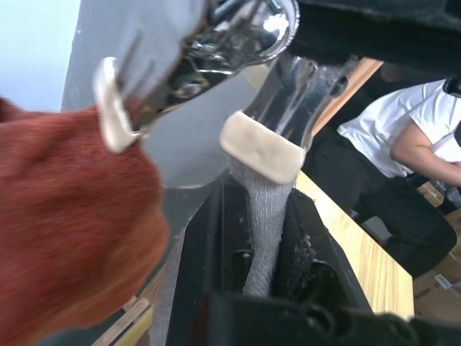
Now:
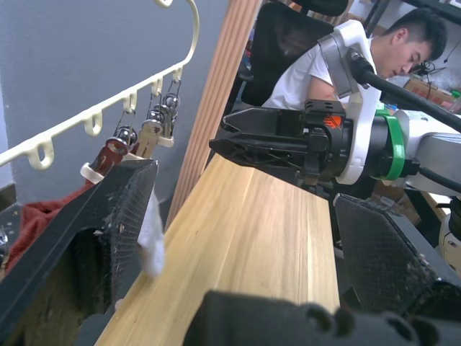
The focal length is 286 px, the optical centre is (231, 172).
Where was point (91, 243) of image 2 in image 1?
on the gripper
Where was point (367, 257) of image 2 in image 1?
on the gripper
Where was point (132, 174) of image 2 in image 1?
on the gripper
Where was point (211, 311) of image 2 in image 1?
on the gripper
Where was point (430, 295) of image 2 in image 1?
on the gripper
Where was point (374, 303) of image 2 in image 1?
on the gripper
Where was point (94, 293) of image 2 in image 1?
on the gripper
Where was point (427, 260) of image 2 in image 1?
on the gripper
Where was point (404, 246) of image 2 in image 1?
on the gripper
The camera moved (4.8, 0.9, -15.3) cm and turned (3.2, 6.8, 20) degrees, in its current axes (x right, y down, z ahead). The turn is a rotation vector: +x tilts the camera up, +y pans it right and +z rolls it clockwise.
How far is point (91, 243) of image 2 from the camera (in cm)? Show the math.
In image 1: it moves with the camera, so can't triangulate
Depth: about 6.2 cm
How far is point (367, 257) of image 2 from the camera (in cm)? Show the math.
In image 1: it moves with the camera, so can't triangulate
Depth: about 8.4 cm
